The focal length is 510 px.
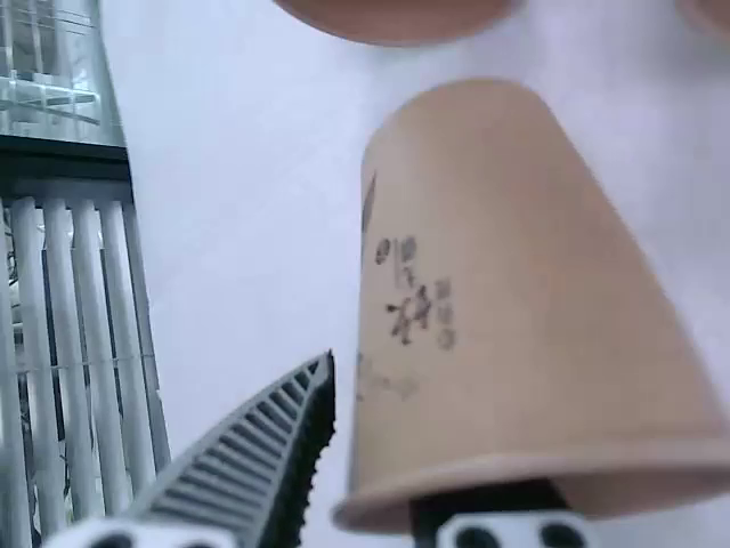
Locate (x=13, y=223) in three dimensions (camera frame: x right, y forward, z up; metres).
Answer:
(-0.306, 0.447, 0.044)

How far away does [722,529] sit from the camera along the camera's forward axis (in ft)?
0.48

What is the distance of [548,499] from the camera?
84 mm

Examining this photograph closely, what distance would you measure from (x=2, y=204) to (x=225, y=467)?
0.46 m

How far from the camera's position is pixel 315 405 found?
11.2cm

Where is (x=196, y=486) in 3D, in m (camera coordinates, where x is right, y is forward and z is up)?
(-0.029, 0.087, -0.036)

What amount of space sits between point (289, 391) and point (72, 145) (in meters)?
0.46

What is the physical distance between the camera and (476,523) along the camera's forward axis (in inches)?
3.01

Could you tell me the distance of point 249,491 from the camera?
0.09 metres

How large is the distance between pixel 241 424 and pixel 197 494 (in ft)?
0.06

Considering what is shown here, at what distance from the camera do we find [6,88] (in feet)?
1.50

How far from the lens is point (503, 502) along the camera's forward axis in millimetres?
83

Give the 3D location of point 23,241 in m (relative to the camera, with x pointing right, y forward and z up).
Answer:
(-0.300, 0.451, 0.029)

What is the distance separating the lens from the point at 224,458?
0.307 feet

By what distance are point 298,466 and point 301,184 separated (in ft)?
0.67

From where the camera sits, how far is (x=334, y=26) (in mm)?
199
